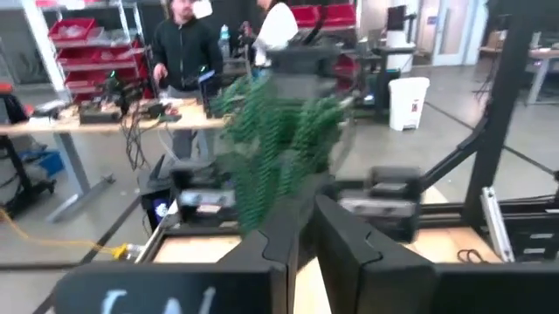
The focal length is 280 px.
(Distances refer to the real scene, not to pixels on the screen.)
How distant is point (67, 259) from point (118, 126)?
91.8 cm

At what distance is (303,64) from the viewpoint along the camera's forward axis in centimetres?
24.1

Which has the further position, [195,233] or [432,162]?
[432,162]

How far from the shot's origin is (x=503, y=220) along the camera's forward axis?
63.3 cm

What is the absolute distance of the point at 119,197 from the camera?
2449 millimetres

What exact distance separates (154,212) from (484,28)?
5.873 m

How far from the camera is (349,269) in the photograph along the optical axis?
0.068m

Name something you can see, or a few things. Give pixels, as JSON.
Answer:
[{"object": "green braided cable", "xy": [279, 153]}]

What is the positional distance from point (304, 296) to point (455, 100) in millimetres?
4577

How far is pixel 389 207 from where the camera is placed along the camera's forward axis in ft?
0.624

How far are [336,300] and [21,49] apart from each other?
602.3 cm

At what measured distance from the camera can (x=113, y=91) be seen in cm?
181.9

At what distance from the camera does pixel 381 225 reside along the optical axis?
0.202 m

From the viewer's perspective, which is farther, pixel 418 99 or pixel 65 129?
pixel 418 99

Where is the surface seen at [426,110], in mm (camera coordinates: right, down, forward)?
(2176, -744, 4228)

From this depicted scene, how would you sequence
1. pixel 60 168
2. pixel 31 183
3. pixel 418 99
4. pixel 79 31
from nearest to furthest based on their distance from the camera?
pixel 31 183 → pixel 60 168 → pixel 418 99 → pixel 79 31

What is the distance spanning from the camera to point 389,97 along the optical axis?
3.675 metres

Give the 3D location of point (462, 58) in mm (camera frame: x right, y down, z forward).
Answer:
(3194, -1787, 4954)
